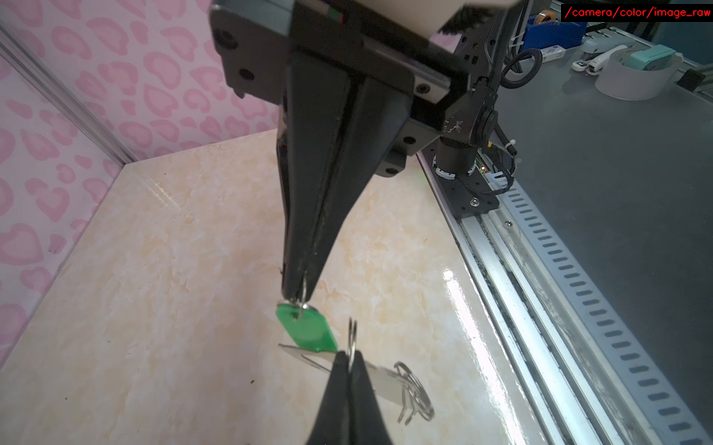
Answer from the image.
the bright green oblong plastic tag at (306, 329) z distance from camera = 10.4 cm
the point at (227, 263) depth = 41.6 cm
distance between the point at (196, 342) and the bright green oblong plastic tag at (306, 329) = 33.0 cm
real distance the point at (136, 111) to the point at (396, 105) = 77.8 cm
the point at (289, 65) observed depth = 8.1 cm
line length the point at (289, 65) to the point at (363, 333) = 30.1 cm
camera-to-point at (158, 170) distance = 61.1 cm
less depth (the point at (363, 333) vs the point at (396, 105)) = The point at (396, 105)
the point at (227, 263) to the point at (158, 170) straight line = 37.4 cm
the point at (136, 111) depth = 61.3 cm
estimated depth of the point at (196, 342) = 34.7 cm
